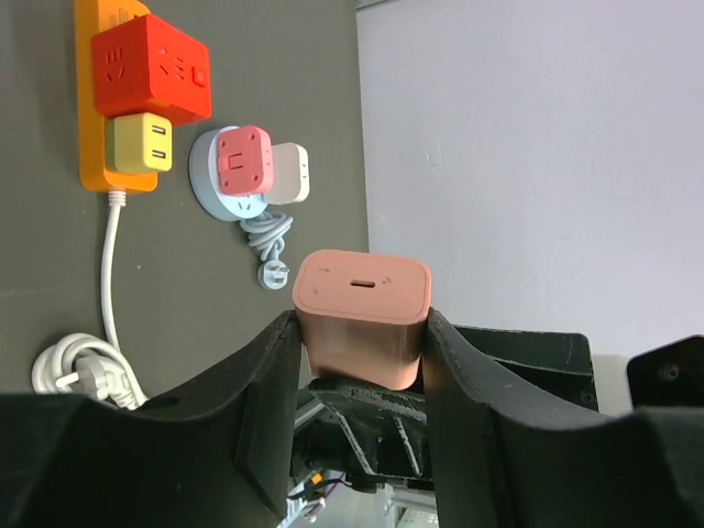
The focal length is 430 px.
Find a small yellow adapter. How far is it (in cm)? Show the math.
Location: (138, 138)
Opposite edges: (107, 144), (171, 144)
Span in the image = 171 - 107 = 64 px
Actual span: about 4.7 cm
Depth = focal length * actual span / span in the image = 430 * 4.7 / 64 = 31.6 cm
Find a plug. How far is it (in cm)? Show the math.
Location: (292, 184)
Opposite edges: (287, 143), (287, 204)
Span in the image = 204 - 143 = 61 px
Actual span: about 6.6 cm
Depth = focal length * actual span / span in the image = 430 * 6.6 / 61 = 46.5 cm
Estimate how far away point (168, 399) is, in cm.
7.4
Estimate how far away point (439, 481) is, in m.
0.109
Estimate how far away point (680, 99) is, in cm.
65.1
